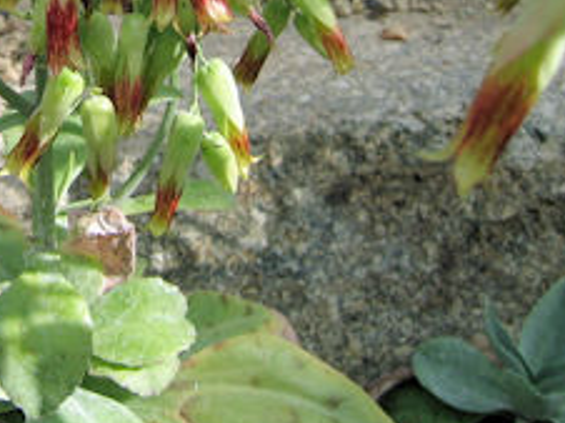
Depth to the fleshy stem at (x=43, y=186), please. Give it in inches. About 19.1 inches.
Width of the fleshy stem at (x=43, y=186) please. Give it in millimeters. Approximately 7 millimeters.
